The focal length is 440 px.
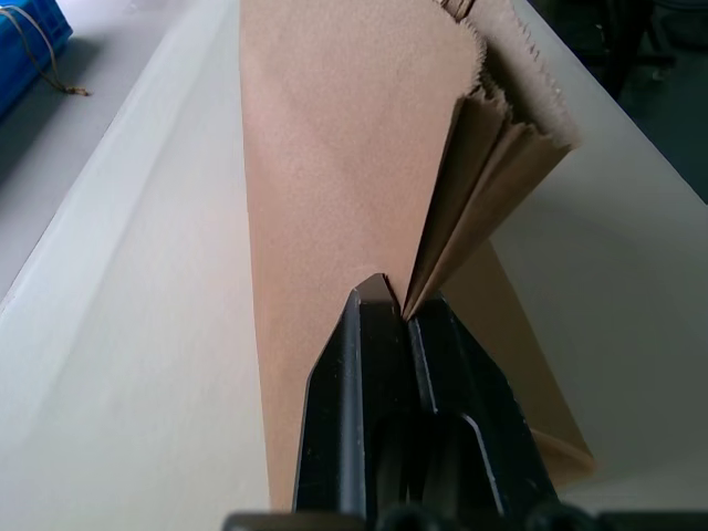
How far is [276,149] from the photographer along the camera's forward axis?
0.155m

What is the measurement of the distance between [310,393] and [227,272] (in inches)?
6.84

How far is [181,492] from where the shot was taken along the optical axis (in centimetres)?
16.0

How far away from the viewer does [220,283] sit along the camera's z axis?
0.733ft

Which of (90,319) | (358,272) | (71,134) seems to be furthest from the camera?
(71,134)

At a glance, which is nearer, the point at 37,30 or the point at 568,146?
the point at 568,146

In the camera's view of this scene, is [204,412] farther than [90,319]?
No

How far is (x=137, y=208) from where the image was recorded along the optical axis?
271 millimetres

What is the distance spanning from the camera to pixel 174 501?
0.159 metres

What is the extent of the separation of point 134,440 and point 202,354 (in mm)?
43

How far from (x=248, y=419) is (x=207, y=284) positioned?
0.079 meters

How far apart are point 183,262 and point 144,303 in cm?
2.9

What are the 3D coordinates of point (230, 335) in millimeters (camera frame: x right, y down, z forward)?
(-57, 30, 202)

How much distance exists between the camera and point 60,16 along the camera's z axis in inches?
17.59

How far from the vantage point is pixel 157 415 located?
181mm

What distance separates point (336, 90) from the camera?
119 millimetres

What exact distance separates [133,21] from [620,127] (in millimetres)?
485

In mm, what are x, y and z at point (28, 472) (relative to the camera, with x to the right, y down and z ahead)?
(-128, 80, 171)

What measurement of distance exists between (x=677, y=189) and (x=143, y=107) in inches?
14.56

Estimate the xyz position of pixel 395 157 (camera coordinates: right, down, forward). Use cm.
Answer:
(0.8, -2.3, 8.9)

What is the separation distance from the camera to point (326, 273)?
116 mm

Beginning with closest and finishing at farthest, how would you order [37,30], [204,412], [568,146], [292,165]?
[568,146]
[292,165]
[204,412]
[37,30]
